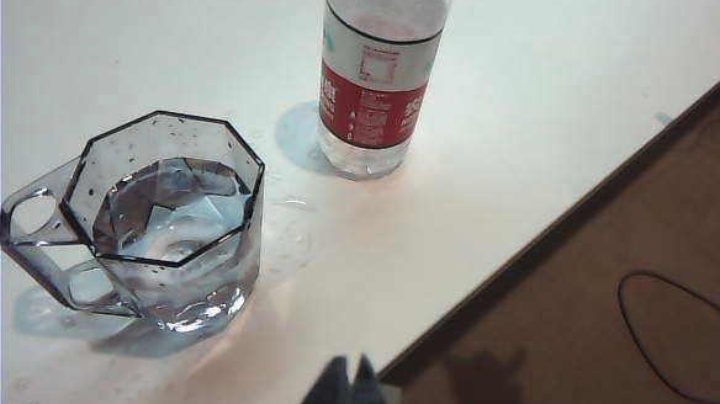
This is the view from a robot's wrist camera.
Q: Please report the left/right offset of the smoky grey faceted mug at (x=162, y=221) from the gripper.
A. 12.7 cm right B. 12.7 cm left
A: B
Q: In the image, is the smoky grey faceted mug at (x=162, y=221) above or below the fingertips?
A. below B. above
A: B
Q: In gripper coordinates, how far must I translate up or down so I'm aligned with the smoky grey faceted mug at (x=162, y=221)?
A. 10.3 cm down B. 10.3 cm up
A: A
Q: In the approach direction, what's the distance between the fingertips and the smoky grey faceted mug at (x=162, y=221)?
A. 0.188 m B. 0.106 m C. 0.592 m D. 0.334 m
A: A
